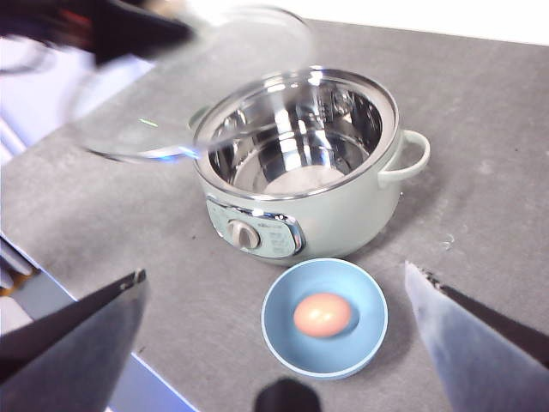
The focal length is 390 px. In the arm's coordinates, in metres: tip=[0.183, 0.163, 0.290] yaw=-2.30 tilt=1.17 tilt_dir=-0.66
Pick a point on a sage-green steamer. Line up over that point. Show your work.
Sage-green steamer: at (343, 223)
Going straight down, the gripper lands: below the picture
Gap right in the picture ≈ 0.037 m
Gap up in the picture ≈ 0.193 m
Picture right, in the arm's axes = (cos(yaw), sin(yaw)) = (cos(-2.30), sin(-2.30)) = (-0.666, -0.746)
Picture up, in the arm's axes = (-sin(yaw), cos(yaw)) = (0.746, -0.666)
Move = gap right × picture right + gap up × picture up = 0.037 × (-0.666, -0.746) + 0.193 × (0.746, -0.666) = (0.119, -0.156) m
New position = tip + move = (0.183, 0.163) + (0.119, -0.156) = (0.302, 0.007) m
Length of the move = √(0.119² + (-0.156)²) = 0.196 m
Lined up before moving (within 0.02 m)? 0.196 ≥ 0.02, so no
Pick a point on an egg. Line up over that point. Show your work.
Egg: at (323, 315)
Going straight down, the gripper lands: below the picture
Gap right in the picture ≈ 0.008 m
Gap up in the picture ≈ 0.119 m
Picture right, in the arm's axes = (cos(yaw), sin(yaw)) = (cos(-2.30), sin(-2.30)) = (-0.666, -0.746)
Picture up, in the arm's axes = (-sin(yaw), cos(yaw)) = (0.746, -0.666)
Move = gap right × picture right + gap up × picture up = 0.008 × (-0.666, -0.746) + 0.119 × (0.746, -0.666) = (0.083, -0.085) m
New position = tip + move = (0.183, 0.163) + (0.083, -0.085) = (0.266, 0.078) m
Length of the move = √(0.083² + (-0.085)²) = 0.119 m
Lined up before moving (within 0.02 m)? 0.119 ≥ 0.02, so no
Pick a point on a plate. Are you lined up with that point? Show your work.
Plate: at (274, 330)
Going straight down, the gripper lands: below the picture
Gap right in the picture ≈ -0.042 m
Gap up in the picture ≈ 0.110 m
Picture right, in the arm's axes = (cos(yaw), sin(yaw)) = (cos(-2.30), sin(-2.30)) = (-0.666, -0.746)
Picture up, in the arm's axes = (-sin(yaw), cos(yaw)) = (0.746, -0.666)
Move = gap right × picture right + gap up × picture up = -0.042 × (-0.666, -0.746) + 0.110 × (0.746, -0.666) = (0.110, -0.042) m
New position = tip + move = (0.183, 0.163) + (0.110, -0.042) = (0.293, 0.121) m
Length of the move = √(0.110² + (-0.042)²) = 0.118 m
Lined up (within 0.02 m)? 0.118 ≥ 0.02, so no
